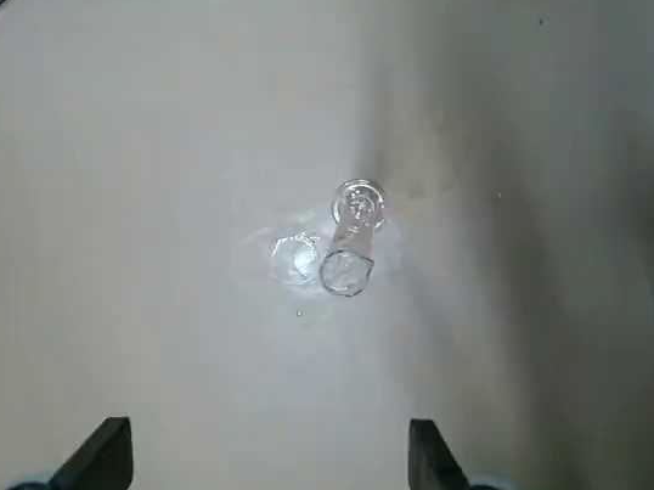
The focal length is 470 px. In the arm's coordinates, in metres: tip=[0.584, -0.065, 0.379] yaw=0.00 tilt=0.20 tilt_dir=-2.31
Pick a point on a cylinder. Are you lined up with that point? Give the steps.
Cylinder: pixel (351, 236)
Spot straight below the gripper: (343, 226)
Error right in the image ≈ 0.009 m
Error up in the image ≈ -0.011 m
Image right, in the arm's axes = (cos(yaw), sin(yaw)) = (cos(0.00), sin(0.00)) = (1.000, 0.000)
Image up, in the arm's axes = (-sin(yaw), cos(yaw)) = (0.000, 1.000)
Move = error right × image right + error up × image up = 0.009 × (1.000, 0.000) + (-0.011) × (0.000, 1.000) = (0.009, -0.011) m
Target = tip + move = (0.584, -0.065) + (0.009, -0.011) = (0.593, -0.076) m
Distance to move = √(0.009² + (-0.011)²) = 0.014 m
Lined up (within 0.02 m)? 0.014 < 0.02, so yes
